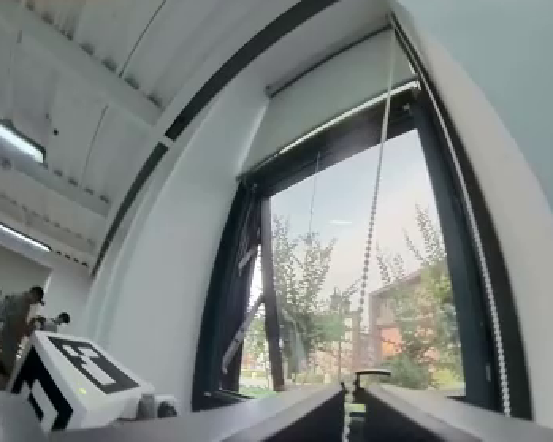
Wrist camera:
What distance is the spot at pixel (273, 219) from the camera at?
Approximately 0.966 m.
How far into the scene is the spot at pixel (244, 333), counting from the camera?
Approximately 0.761 m.
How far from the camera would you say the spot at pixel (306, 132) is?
Approximately 0.784 m.
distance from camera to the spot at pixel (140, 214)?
Approximately 1.576 m.
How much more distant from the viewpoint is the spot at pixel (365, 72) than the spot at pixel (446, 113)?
Approximately 0.353 m.
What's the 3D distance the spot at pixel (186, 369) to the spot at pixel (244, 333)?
Approximately 0.219 m.
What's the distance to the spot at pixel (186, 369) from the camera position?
Approximately 0.619 m.
